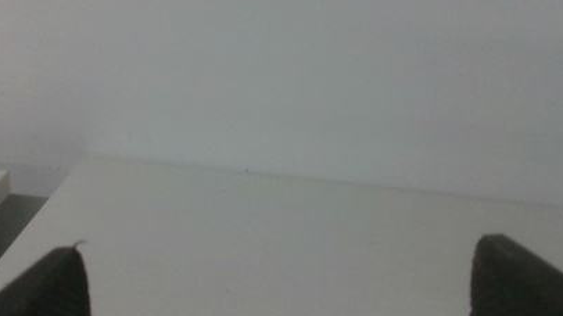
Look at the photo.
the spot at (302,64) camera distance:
0.613 m.
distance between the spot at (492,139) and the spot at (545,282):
0.568 m.
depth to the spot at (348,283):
0.488 m.
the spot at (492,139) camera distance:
0.637 m.
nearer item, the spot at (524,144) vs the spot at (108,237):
The spot at (108,237).
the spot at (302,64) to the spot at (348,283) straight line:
0.228 m.
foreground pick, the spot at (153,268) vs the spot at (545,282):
The spot at (545,282).
